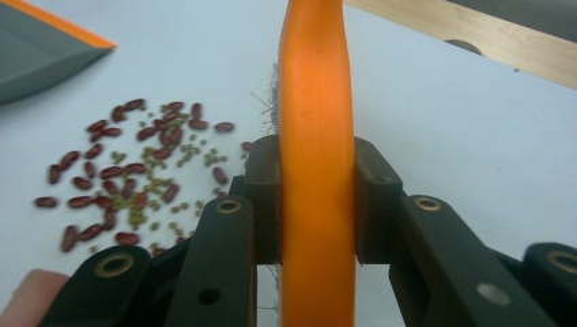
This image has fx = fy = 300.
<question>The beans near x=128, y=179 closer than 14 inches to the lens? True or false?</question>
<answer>True</answer>
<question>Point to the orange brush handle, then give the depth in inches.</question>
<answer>x=316, y=169, 2.9 inches</answer>
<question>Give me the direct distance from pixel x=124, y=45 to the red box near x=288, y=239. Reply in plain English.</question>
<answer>This image doesn't seem to have a red box in it.</answer>
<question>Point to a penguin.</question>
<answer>The camera can't see the penguin from here.</answer>
